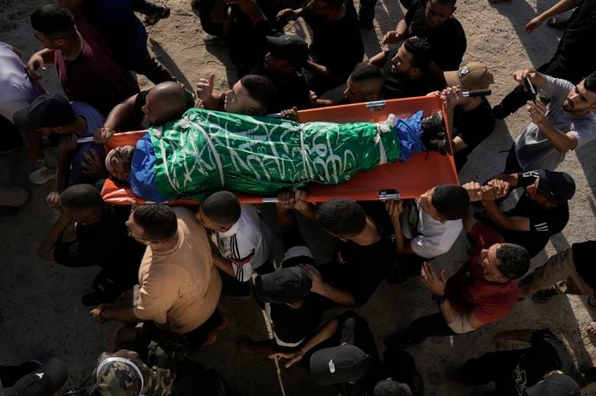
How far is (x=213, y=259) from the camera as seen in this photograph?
3410 mm

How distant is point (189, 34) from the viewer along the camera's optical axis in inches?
217

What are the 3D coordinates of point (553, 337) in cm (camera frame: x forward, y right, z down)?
(310, 161, 88)

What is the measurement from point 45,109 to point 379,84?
243cm

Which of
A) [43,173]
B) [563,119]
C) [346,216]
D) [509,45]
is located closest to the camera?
[346,216]

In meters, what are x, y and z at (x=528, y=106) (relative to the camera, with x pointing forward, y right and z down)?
(3.54, 1.66, -0.66)

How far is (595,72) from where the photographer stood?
437cm

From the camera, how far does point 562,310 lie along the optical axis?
13.4ft

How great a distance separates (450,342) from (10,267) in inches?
148

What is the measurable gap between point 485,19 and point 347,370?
177 inches

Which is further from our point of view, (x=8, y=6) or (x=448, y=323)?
(x=8, y=6)

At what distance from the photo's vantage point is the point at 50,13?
340 centimetres

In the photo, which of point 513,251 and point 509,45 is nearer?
point 513,251

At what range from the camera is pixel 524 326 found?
13.1 ft

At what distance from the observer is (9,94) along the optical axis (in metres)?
3.68

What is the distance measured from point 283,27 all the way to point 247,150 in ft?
6.14

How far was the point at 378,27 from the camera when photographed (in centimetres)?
559

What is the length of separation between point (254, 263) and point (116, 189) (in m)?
1.14

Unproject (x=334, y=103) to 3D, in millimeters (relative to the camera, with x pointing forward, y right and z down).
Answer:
(4475, 337, -862)

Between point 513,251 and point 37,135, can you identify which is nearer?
point 513,251

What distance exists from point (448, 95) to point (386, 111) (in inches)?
18.3

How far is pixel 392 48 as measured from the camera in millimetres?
4826

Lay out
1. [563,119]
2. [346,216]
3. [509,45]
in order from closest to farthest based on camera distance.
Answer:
[346,216] < [563,119] < [509,45]
